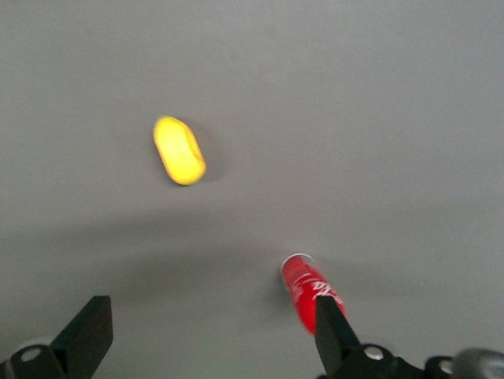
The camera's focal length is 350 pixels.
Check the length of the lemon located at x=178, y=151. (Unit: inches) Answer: Roughly 3.3 in.
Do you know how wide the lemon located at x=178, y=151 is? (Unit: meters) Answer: Roughly 0.051 m.
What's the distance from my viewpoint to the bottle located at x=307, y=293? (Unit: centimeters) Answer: Roughly 39.4 cm.
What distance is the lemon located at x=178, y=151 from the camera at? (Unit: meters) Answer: Roughly 0.386 m.
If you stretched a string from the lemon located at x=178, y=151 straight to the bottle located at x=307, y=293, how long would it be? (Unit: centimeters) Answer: Roughly 21.7 cm.
